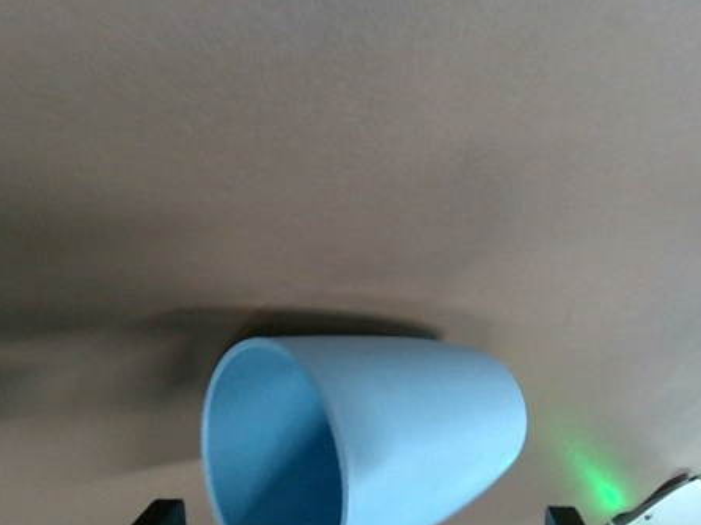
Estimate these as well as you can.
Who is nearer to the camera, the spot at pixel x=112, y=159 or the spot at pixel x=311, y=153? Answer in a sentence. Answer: The spot at pixel x=112, y=159 is nearer.
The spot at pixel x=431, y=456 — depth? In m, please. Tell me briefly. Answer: Roughly 0.18 m from the viewpoint.
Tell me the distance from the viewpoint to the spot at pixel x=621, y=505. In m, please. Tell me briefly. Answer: 0.69 m from the camera.
